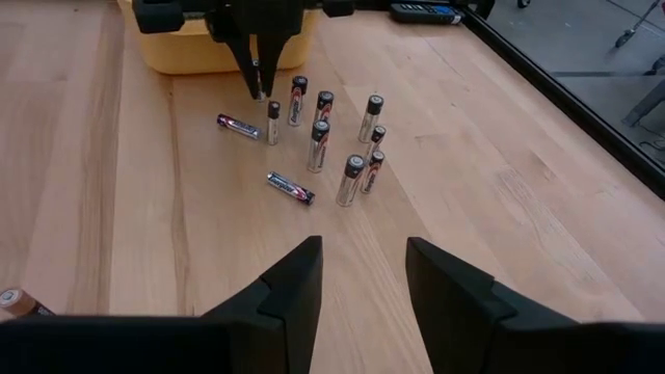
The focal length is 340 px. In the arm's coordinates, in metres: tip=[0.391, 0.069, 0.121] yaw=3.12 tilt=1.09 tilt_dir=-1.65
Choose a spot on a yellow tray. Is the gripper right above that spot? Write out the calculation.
Yellow tray: pixel (197, 53)
Spot straight below the gripper: (328, 358)
Offset right in the image ~ -0.143 m
Offset up in the image ~ 0.267 m
Image right, in the arm's axes = (cos(yaw), sin(yaw)) = (cos(3.12), sin(3.12)) = (-1.000, 0.022)
Image up, in the arm's axes = (-sin(yaw), cos(yaw)) = (-0.022, -1.000)
Move = offset right * image right + offset up * image up = -0.143 * (-1.000, 0.022) + 0.267 * (-0.022, -1.000) = (0.137, -0.270) m
New position = tip + move = (0.391, 0.069) + (0.137, -0.270) = (0.528, -0.201) m
Distance to move = sqrt(0.137**2 + (-0.270)**2) = 0.303 m
Lined up (within 0.02 m)? 0.303 >= 0.02, so no
